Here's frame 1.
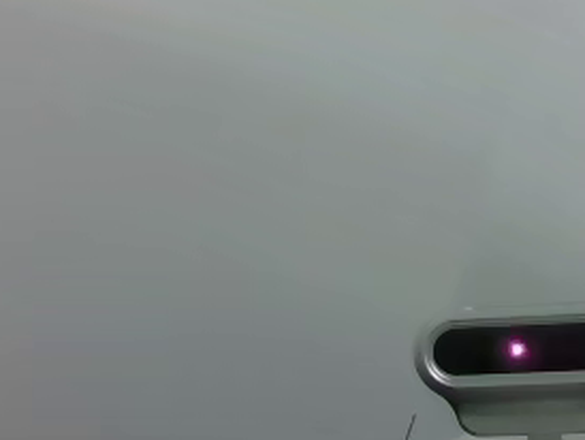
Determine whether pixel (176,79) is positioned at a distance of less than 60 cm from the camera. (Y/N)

N

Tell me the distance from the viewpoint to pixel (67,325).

86.2 cm

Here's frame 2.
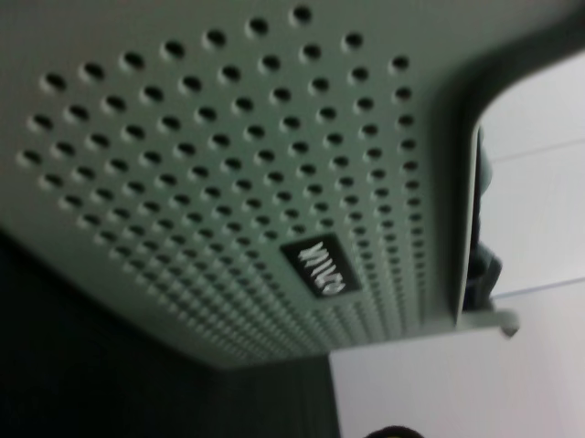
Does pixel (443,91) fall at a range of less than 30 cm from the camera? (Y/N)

Y

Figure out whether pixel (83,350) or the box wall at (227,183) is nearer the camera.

the box wall at (227,183)

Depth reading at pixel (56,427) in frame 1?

85.8 cm

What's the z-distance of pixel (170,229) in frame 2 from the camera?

18.3 cm

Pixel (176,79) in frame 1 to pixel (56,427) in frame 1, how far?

24.5 cm

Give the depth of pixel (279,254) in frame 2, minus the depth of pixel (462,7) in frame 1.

-66.6 cm

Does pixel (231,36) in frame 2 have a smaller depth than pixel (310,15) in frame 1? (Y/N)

Y

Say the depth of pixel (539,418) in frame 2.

80.7 cm

